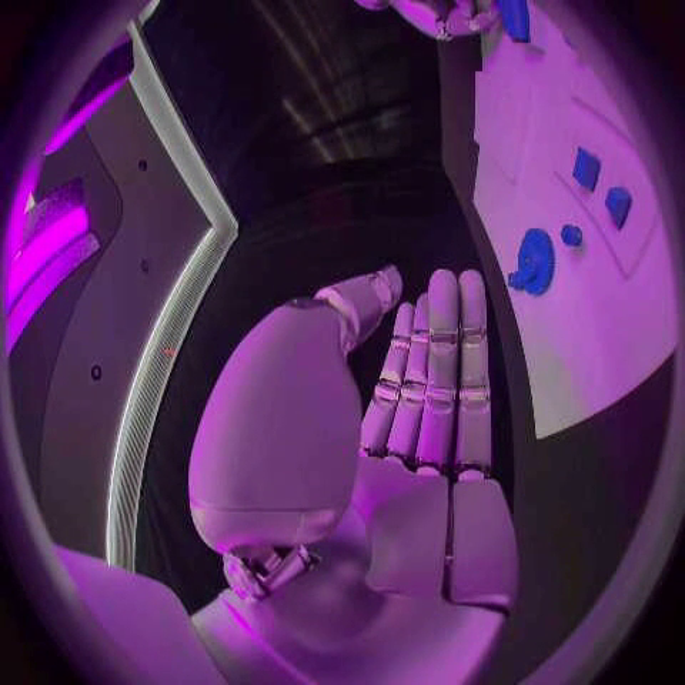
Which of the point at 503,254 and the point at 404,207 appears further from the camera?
the point at 404,207

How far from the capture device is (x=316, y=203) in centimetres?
127.9

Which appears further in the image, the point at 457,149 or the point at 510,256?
the point at 457,149

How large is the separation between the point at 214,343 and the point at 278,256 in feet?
1.834

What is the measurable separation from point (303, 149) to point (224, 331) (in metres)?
1.176

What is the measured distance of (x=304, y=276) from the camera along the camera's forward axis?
0.942 meters

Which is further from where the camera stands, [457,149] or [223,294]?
[223,294]

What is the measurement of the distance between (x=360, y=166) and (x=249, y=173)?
0.938 metres

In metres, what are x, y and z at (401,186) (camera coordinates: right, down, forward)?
(0.364, -0.808, 1.063)

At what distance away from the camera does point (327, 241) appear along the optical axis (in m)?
1.015

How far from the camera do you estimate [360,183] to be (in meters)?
1.224

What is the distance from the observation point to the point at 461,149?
32.4cm

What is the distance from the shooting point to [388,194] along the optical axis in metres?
1.057

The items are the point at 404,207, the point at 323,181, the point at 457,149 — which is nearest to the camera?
the point at 457,149

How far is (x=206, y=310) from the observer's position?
1.109 metres

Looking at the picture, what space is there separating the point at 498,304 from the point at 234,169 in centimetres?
193.0

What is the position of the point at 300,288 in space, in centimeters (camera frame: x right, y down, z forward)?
(-21.7, -20.7, 90.4)

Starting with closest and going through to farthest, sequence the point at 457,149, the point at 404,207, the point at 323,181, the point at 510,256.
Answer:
the point at 510,256, the point at 457,149, the point at 404,207, the point at 323,181

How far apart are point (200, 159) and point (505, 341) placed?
2.162 meters

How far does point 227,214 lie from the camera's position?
4.609 ft

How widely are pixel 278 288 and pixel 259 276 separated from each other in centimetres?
23.3

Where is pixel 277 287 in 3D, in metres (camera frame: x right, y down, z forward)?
(-0.356, -0.232, 0.963)

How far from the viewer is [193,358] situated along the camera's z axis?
935 millimetres
